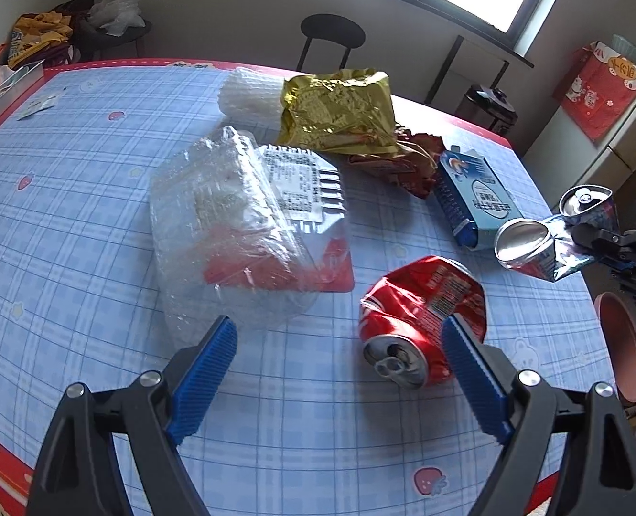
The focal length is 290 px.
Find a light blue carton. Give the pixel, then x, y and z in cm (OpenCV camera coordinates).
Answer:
(475, 198), at (18.2, -6.8, 30.2)

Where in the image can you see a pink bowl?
(620,346)

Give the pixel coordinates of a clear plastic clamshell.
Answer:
(230, 216)

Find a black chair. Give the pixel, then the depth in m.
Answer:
(331, 38), 0.859 m

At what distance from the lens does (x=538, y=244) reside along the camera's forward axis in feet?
0.550

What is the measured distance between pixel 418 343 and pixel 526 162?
1892 millimetres

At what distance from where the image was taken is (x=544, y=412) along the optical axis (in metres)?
0.051

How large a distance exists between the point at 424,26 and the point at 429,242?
1.248 m

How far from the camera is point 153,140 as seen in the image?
11.44 inches

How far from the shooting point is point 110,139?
0.276 meters

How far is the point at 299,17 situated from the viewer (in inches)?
35.13

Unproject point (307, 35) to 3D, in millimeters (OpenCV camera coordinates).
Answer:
(-57, -822, 862)

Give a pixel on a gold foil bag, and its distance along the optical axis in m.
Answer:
[335, 109], 0.284 m

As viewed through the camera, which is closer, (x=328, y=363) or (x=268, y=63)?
(x=328, y=363)

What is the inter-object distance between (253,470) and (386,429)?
0.097m

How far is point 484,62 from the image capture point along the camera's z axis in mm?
1076

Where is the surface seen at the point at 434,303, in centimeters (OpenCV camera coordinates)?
(8.3, 3.3, 19.8)

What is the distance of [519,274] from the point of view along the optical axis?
0.303 metres

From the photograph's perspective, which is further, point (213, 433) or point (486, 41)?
point (486, 41)

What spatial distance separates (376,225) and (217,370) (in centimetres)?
23.0

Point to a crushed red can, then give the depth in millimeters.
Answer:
(420, 317), 189 millimeters

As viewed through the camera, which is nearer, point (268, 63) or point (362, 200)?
point (362, 200)

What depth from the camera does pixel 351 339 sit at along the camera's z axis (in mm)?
218
